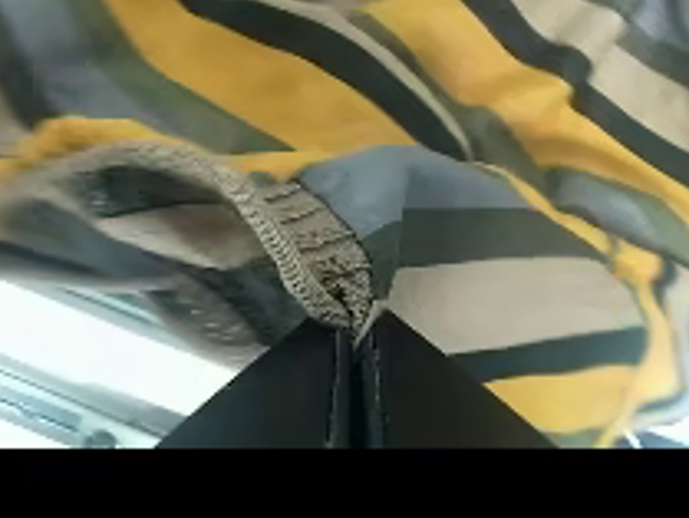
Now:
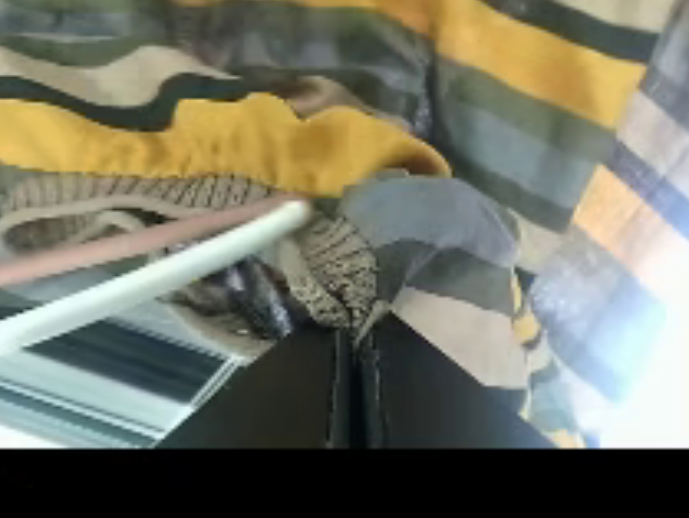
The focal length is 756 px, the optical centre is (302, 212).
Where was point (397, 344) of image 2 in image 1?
on the gripper
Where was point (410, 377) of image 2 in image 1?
on the gripper
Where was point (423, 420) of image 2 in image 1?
on the gripper
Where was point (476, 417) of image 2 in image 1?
on the gripper
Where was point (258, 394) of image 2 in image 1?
on the gripper
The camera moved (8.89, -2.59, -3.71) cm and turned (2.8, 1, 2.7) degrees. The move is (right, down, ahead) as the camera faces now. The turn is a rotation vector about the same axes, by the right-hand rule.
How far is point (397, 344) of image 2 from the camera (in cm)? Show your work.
In image 1: it moves with the camera, so can't triangulate
Depth ≈ 13.8 cm
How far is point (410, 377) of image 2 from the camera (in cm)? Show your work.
In image 1: it moves with the camera, so can't triangulate
Depth ≈ 12.4 cm
